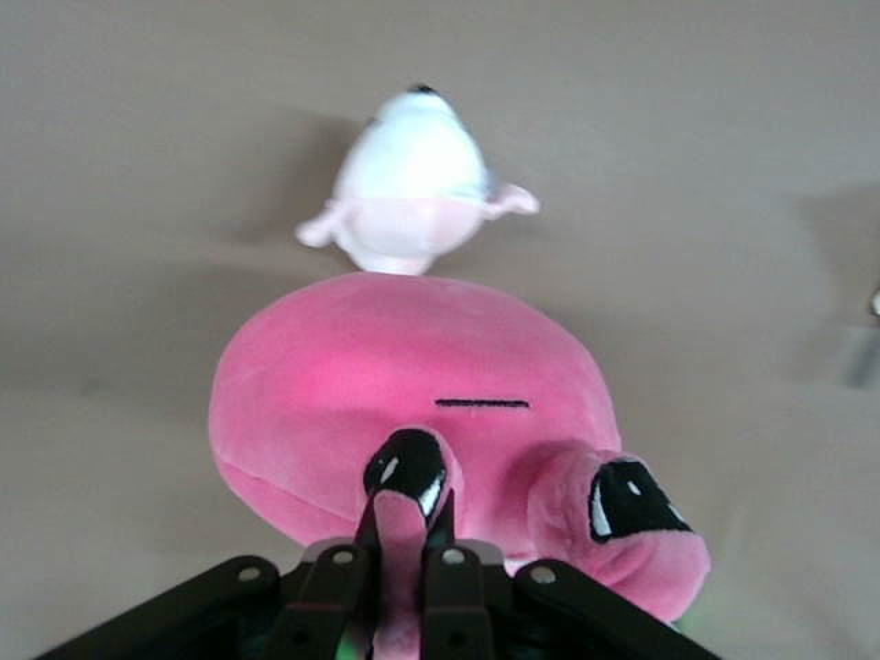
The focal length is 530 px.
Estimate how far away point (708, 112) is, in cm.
56.4
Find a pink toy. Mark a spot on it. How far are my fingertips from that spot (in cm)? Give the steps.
Where the fingertips would meet: pixel (410, 537), depth ≈ 16.4 cm
Pink toy: pixel (362, 356), depth ≈ 19.3 cm
Ahead = object depth - fingertip depth = 19.3 - 16.4 = 2.9 cm
Right of the fingertips ≈ -1.9 cm
Down from the fingertips ≈ -5.5 cm
Total distance = √(ahead² + right² + down²) = √(2.9² + (-1.9)² + (-5.5)²) = 6.5 cm
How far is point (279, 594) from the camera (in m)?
0.112
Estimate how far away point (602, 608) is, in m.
0.099
